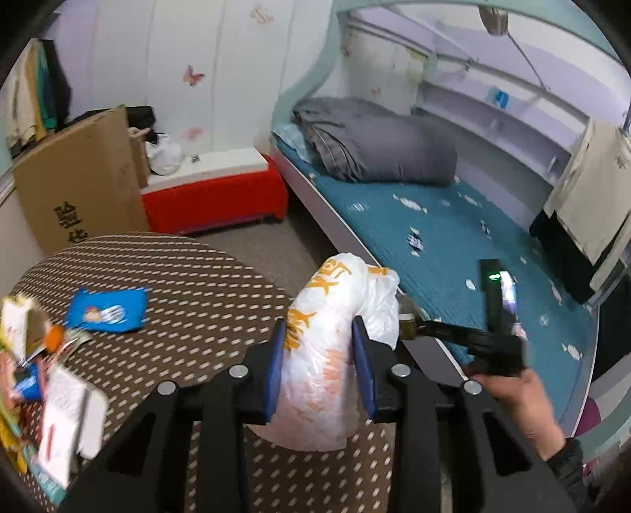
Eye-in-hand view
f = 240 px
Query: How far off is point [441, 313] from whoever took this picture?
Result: 23.3in
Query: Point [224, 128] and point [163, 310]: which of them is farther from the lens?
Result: point [224, 128]
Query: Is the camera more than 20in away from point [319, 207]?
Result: yes
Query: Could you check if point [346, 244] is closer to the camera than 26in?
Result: no
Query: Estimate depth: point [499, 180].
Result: 47.0in
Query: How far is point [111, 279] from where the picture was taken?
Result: 8.0in
